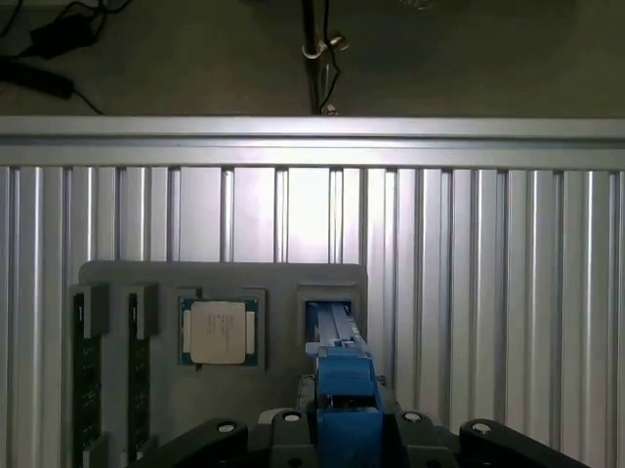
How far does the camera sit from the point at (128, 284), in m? Depth: 0.274 meters.
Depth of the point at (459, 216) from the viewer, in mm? Close to 276 millimeters.
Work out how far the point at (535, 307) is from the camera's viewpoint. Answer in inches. Looks like 10.8 inches.
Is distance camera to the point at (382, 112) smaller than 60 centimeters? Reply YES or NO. NO.
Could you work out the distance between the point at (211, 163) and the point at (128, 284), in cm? Best guess: 10.5 centimeters.
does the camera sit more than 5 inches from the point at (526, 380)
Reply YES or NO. YES.
